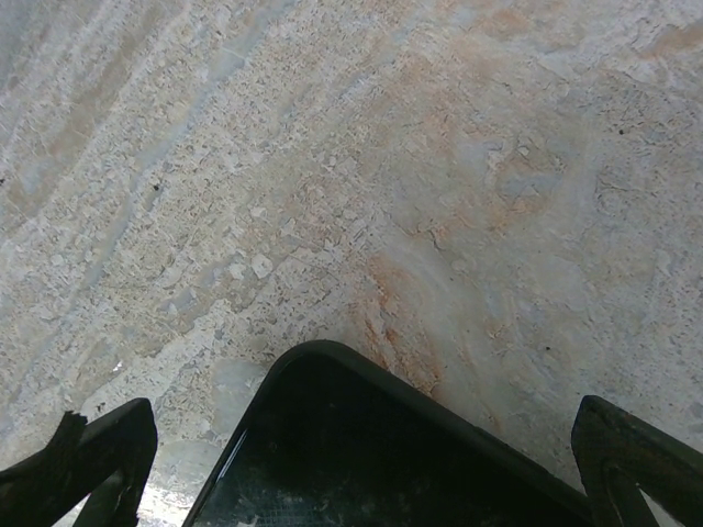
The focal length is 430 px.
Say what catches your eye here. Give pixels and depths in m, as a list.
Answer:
- dark slab (363,461): 0.098 m

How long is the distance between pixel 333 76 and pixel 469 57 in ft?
0.117

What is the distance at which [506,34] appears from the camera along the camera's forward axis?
10.6 cm

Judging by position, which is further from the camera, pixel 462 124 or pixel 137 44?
pixel 137 44

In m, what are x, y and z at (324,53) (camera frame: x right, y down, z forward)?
(-0.009, -0.058, 0.117)

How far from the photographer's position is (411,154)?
0.110 m

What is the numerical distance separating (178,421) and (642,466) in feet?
0.367

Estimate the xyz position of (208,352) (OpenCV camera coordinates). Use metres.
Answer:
(-0.042, 0.025, 0.121)

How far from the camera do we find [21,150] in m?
0.139

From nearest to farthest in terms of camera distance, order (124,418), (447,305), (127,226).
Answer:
(124,418), (447,305), (127,226)

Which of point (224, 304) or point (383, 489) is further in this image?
point (224, 304)

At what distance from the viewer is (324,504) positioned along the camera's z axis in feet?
0.329

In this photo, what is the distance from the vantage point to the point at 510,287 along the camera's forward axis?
104mm

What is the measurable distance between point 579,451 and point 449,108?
3.36 inches

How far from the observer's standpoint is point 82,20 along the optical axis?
13.6 centimetres

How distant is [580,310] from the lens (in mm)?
100

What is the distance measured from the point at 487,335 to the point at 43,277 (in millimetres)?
136

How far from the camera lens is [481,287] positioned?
0.345 ft
